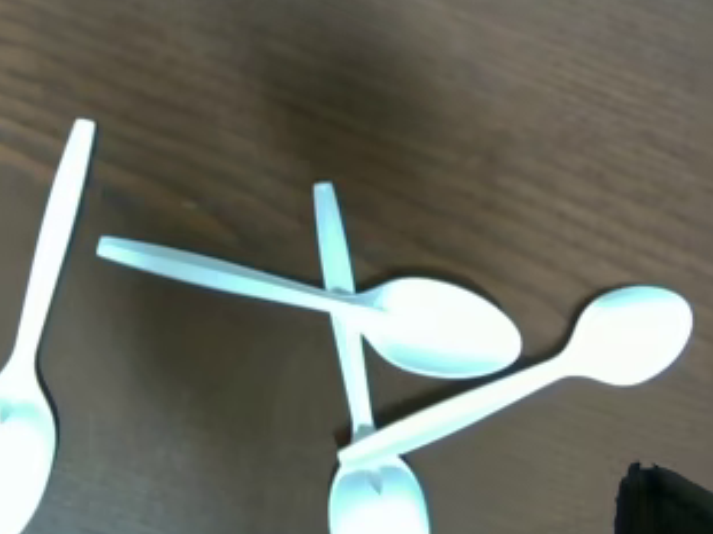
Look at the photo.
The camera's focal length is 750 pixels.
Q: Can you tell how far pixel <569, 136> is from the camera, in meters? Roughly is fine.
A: 0.35 m
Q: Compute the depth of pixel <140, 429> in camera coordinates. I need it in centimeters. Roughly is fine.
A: 27 cm
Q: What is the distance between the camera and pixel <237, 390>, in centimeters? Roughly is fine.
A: 28 cm
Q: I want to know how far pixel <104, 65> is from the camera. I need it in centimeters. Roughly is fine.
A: 31 cm
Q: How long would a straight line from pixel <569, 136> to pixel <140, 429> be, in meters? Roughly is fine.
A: 0.23 m
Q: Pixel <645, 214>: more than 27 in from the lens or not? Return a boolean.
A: false
